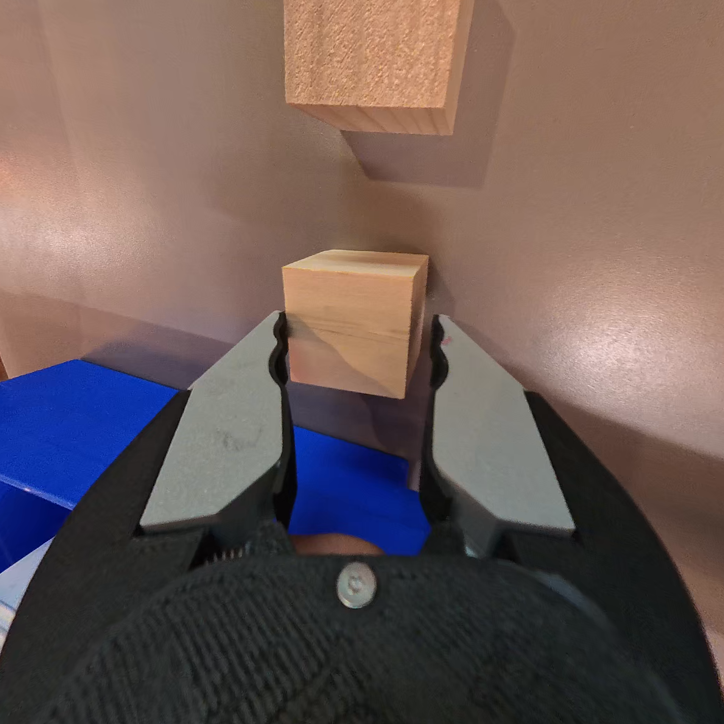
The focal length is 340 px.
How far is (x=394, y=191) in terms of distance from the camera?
15.2 centimetres

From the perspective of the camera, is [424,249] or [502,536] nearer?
[502,536]

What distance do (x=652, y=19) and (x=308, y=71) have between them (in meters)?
0.12

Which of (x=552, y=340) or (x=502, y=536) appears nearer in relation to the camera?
(x=502, y=536)

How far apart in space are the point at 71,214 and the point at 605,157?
0.29m

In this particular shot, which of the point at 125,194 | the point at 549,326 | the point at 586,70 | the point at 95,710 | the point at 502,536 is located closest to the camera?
the point at 95,710

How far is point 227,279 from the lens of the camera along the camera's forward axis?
0.648 ft

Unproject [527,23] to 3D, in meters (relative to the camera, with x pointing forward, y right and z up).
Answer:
(0.116, 0.059, 0.122)

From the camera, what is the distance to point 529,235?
145 millimetres

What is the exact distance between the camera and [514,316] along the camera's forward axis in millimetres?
161

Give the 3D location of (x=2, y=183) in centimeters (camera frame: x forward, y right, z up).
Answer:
(21.3, -23.3, 11.7)

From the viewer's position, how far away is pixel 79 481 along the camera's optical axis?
15.6cm

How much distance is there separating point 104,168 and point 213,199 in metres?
0.07

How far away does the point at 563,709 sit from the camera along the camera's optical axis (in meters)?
0.04

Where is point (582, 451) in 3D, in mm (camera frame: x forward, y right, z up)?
(77, 48, -19)

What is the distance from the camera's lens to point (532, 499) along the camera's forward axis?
67 millimetres

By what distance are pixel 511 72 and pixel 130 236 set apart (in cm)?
21.5

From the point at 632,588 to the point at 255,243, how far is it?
191mm

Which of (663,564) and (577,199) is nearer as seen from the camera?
(663,564)

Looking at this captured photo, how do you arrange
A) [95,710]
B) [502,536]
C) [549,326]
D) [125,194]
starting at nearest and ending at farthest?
[95,710], [502,536], [549,326], [125,194]

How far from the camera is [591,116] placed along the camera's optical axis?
0.12 metres

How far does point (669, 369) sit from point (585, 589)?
0.14m

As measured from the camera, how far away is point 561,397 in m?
0.17
